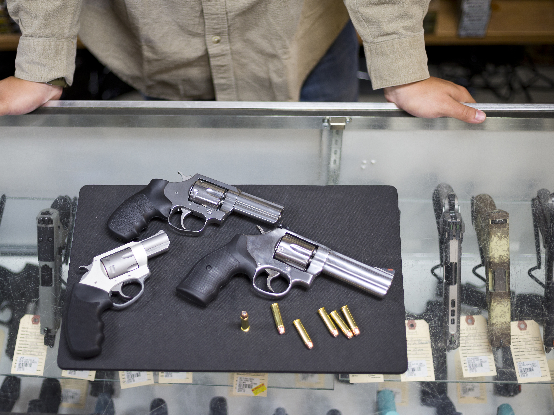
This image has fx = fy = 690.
Please tell me how long the stainless steel revolver at [277, 264] is.
=> Approximately 25.2 cm
wondering how long the black display mat is
=> Approximately 41.6 cm
Before I do anything, I need to know how wide the handgun price tag at [475, 347] is.
=> Approximately 4.0 cm
Can I get the width of the shirt cuff at [396, 61]?
=> Approximately 8.5 cm
